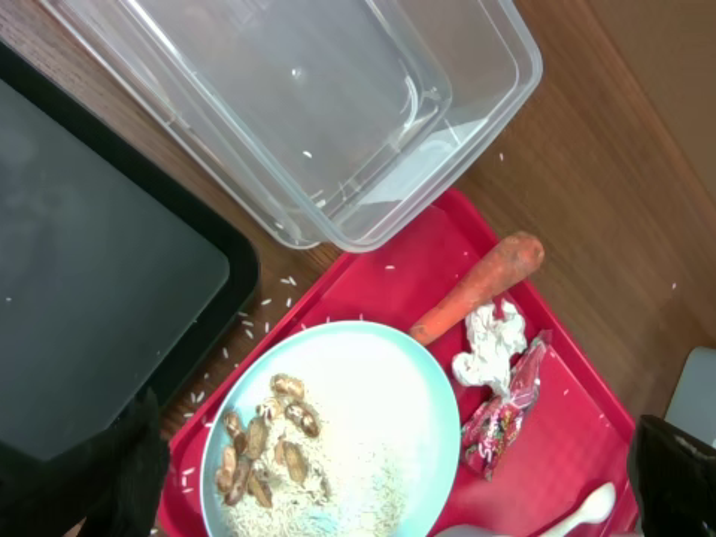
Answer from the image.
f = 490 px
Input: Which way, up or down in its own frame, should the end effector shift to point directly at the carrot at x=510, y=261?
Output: Down
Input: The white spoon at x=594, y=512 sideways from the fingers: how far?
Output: Right by 186 millimetres
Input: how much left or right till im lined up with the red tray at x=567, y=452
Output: Right by 160 millimetres
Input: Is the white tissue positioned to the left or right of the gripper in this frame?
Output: Right
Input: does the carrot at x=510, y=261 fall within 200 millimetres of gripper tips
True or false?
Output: False
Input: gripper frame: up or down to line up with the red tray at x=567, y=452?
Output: Down
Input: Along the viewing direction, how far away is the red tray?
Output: About 453 millimetres
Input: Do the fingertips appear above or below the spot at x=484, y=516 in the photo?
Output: Above
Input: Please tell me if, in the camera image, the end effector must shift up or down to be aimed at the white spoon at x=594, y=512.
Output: Down
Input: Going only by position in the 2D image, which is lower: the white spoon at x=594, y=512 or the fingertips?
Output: The white spoon at x=594, y=512
